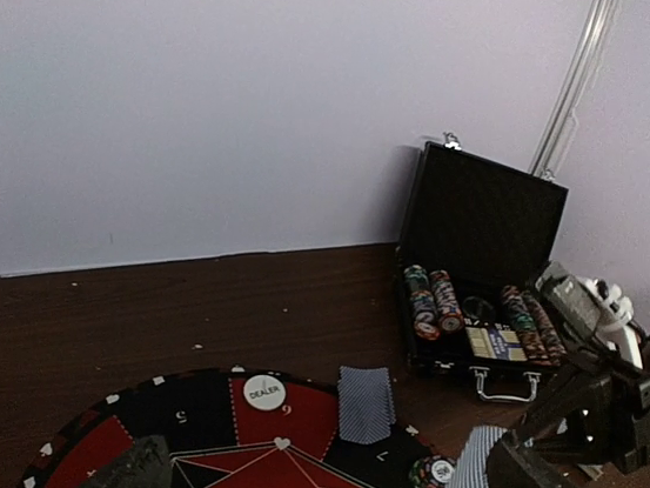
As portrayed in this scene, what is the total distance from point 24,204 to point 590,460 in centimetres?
67.0

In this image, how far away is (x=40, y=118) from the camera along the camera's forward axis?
1.296 feet

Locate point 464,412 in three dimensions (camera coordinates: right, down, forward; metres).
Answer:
(0.181, 0.215, 0.457)

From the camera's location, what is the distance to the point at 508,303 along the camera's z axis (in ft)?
2.047

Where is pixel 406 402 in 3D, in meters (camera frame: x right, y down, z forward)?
(0.100, 0.195, 0.454)

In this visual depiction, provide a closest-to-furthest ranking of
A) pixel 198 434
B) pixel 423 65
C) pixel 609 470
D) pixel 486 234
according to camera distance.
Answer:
pixel 198 434
pixel 609 470
pixel 423 65
pixel 486 234

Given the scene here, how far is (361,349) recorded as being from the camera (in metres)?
0.516

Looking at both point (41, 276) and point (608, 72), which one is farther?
point (608, 72)

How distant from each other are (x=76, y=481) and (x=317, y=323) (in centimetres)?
36.4

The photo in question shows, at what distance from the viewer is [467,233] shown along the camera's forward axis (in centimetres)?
65.3

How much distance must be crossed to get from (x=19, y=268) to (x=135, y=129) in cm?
28.4

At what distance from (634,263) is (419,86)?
572 mm

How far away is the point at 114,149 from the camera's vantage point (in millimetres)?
466

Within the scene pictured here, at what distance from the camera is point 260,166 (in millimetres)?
577

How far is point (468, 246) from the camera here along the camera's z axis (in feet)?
2.160

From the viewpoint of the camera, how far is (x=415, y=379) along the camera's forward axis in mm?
490

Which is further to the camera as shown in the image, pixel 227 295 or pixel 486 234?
pixel 486 234

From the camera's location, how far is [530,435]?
8.36 inches

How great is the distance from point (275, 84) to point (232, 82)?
0.062 metres

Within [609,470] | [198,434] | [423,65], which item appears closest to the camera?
[198,434]

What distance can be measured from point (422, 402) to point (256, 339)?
226mm

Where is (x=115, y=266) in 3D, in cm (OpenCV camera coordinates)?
(-31.5, 3.1, 53.8)

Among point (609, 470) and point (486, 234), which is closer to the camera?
point (609, 470)
